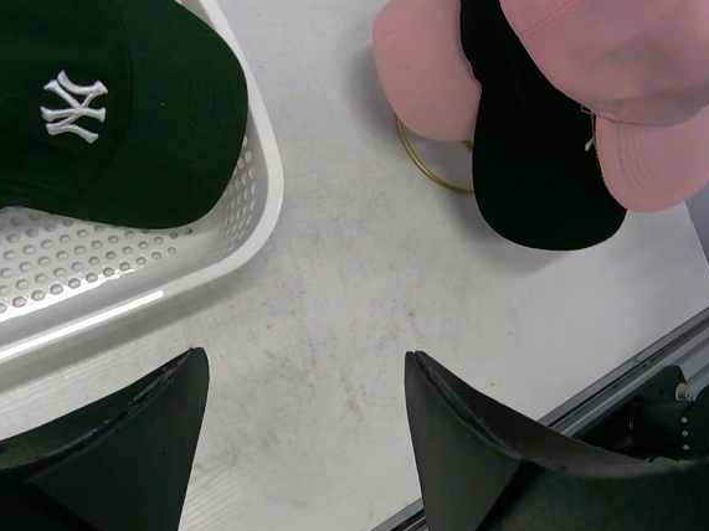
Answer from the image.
I need the dark fabric at (x=543, y=195) at the dark green cap at (x=96, y=111). Do I move it left or right in the picture? Format: JSON
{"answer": "left"}
quick depth q: does the dark fabric at (x=543, y=195) need to go farther from the cam or closer to the cam to get to the dark green cap at (x=96, y=111)? Format: JSON
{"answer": "closer"}
The pink cap at (x=432, y=89) right or left of gripper? Format: JSON
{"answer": "right"}
do the fingertips undershoot the pink cap at (x=432, y=89) when the gripper goes 20 inches forward? Format: JSON
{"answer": false}
To land on the dark fabric at (x=543, y=195), should the pink cap at (x=432, y=89) move up or down on screen? Format: JSON
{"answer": "down"}
